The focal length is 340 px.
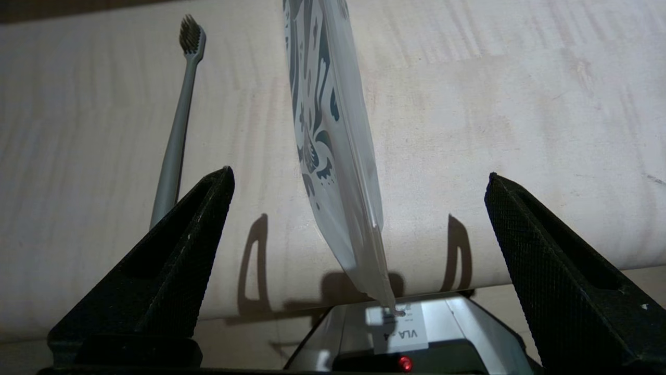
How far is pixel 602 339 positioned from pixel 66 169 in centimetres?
25.6

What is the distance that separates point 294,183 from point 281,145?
25 mm

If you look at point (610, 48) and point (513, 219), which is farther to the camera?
point (610, 48)

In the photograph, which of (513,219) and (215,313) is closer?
(513,219)

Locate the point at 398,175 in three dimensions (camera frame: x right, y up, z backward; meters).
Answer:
(0.037, 0.010, -0.190)

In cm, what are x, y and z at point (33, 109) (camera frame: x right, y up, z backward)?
(-19.2, 5.4, -21.3)

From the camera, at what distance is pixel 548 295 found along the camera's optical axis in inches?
3.36

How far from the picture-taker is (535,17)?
21.1 cm

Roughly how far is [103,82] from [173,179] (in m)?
0.09

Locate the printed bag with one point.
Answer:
(333, 136)

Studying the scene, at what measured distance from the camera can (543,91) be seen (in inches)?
7.80

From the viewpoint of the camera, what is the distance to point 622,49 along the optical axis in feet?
0.66

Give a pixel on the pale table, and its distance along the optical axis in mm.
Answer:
[521,129], 193 mm

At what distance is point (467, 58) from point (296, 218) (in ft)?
0.47

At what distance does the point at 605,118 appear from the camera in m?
0.19

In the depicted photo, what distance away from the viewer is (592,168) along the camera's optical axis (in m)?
0.18

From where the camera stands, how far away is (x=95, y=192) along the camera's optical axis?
0.20m

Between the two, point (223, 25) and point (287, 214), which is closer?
point (287, 214)

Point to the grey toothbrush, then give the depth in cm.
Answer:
(179, 119), 20.1 cm

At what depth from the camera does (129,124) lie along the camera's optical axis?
0.21 metres
